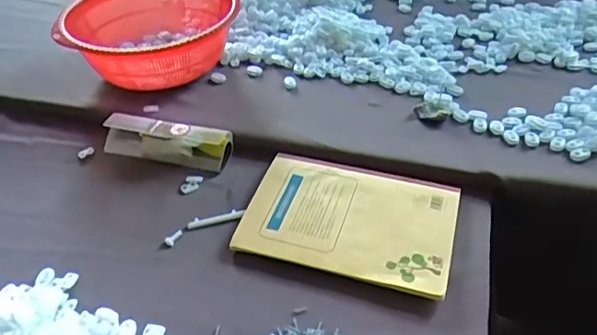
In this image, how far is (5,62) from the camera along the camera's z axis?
2.640 ft

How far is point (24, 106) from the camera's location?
730 mm

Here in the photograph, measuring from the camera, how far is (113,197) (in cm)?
58.6

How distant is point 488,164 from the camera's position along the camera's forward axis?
58.4 cm

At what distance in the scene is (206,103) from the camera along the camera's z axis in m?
0.691

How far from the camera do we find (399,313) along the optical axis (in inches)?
18.22

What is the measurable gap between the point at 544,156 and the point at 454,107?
12.5cm

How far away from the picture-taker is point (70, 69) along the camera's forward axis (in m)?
0.772

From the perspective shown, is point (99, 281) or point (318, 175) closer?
point (99, 281)

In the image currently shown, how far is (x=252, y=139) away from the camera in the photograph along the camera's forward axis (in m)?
0.639

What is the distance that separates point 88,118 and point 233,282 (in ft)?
1.121

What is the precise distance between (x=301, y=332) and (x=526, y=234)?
0.325m

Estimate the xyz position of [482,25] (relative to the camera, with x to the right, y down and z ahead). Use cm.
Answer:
(29.2, -22.6, 82.6)

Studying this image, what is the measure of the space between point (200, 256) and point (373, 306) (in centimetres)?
17.8

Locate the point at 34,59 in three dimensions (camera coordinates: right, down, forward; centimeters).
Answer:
(-41.0, -16.8, 80.6)

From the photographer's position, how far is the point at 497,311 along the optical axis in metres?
0.731

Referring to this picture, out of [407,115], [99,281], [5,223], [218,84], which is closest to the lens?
[99,281]

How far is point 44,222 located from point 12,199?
70mm

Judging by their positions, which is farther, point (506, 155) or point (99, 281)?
point (506, 155)

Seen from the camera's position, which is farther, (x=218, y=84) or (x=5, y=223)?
(x=218, y=84)

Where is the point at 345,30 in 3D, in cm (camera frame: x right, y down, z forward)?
(7.1, -20.7, 78.7)

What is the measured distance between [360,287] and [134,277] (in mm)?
216

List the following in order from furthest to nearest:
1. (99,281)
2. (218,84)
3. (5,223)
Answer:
(218,84) > (5,223) > (99,281)
